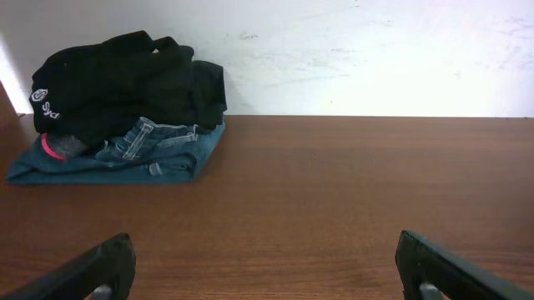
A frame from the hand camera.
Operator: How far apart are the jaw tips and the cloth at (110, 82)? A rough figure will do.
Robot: 36 centimetres
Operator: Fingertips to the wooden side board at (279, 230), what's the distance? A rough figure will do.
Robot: 24 centimetres
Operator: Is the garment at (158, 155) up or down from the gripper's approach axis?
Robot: Down
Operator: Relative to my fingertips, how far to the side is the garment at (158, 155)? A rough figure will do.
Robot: Left: 16 centimetres
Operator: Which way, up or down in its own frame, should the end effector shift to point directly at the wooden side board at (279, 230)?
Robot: Down
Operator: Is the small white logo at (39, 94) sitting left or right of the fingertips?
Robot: Left
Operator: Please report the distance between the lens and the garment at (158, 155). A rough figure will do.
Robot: 39 centimetres
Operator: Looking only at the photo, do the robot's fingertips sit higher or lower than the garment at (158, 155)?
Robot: Lower
